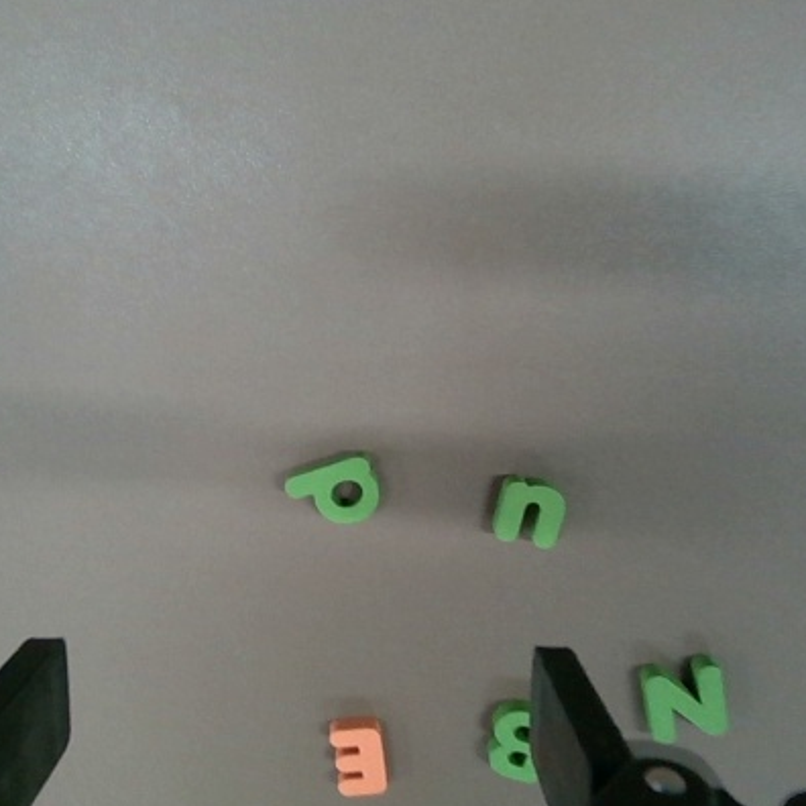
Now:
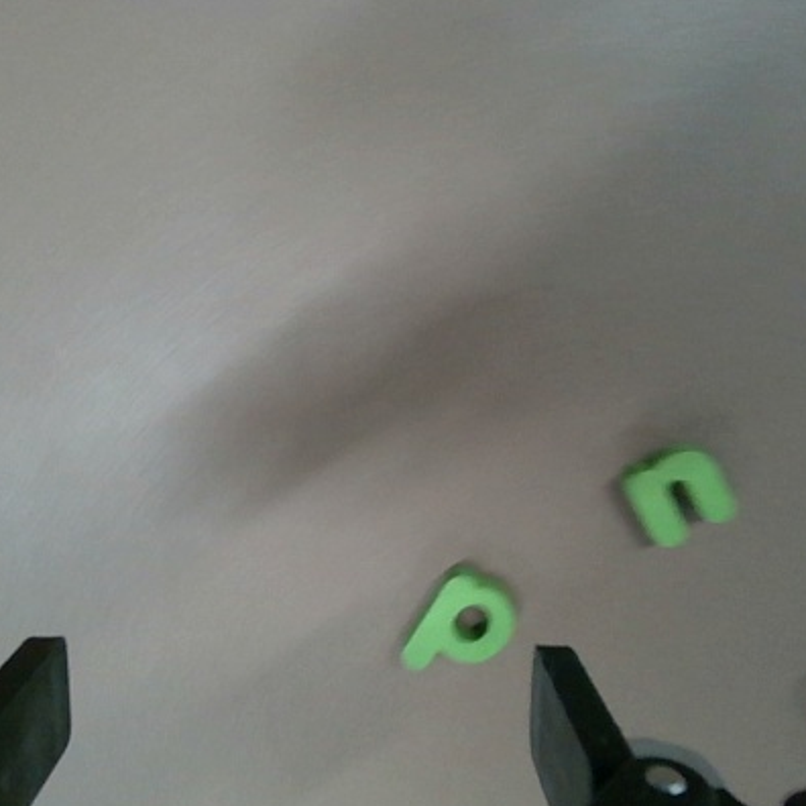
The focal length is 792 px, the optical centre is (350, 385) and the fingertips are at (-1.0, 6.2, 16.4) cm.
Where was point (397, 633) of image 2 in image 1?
[292, 466]
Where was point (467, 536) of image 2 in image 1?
[385, 439]
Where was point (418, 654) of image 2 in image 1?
[297, 488]
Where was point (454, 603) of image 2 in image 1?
[345, 473]
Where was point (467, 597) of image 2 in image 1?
[356, 475]
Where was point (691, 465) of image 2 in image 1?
[551, 501]
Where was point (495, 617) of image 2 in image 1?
[362, 501]
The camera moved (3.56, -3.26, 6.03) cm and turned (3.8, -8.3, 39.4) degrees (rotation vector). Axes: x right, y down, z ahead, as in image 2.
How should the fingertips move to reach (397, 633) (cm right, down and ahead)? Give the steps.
In image 1: (292, 466)
Lens distortion: small
Corrected for the turn = (292, 466) rotated by (-3.8, 8.3, -39.4) degrees = (481, 497)
Parallax in y = 497 − 633 = -136 px
Pixels from centre = 497 − 385 = 112 px
Depth = (focal length × move down − pixels from centre × move ahead) ÷ parallax = (792 × (-3.26) − 112 × 6.03) ÷ (-136) = (-2581.92 − 675.36) ÷ (-136) = -3257.28 ÷ (-136) = 24.0 cm
Right of the camera = (x − centre x) × depth ÷ focal length = (397 − 350) × 24.0 ÷ 792 = 1.4 cm
Down from the camera = (y − centre y) × depth ÷ focal length = (633 − 385) × 24.0 ÷ 792 = 7.5 cm
From the fingertips = (right, down, depth) − fingertips = (1.4, 7.5, 24.0) − (-1.0, 6.2, 16.4) = (2.4, 1.3, 7.6) cm
If I closed now, would that point be between the fingertips? no
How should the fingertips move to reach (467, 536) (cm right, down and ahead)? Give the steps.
In image 1: (385, 439)
Lens distortion: small
Corrected for the turn = (385, 439) rotated by (-3.8, 8.3, -39.4) degrees = (538, 416)
Parallax in y = 416 − 536 = -120 px
Pixels from centre = 416 − 385 = 31 px
Depth = (focal length × move down − pixels from centre × move ahead) ÷ parallax = (792 × (-3.26) − 31 × 6.03) ÷ (-120) = (-2581.92 − 186.93) ÷ (-120) = -2768.85 ÷ (-120) = 23.1 cm
Right of the camera = (x − centre x) × depth ÷ focal length = (467 − 350) × 23.1 ÷ 792 = 3.4 cm
Down from the camera = (y − centre y) × depth ÷ focal length = (536 − 385) × 23.1 ÷ 792 = 4.4 cm
From the fingertips = (right, down, depth) − fingertips = (3.4, 4.4, 23.1) − (-1.0, 6.2, 16.4) = (4.4, -1.8, 6.7) cm
If I closed now, would that point be between the fingertips? no
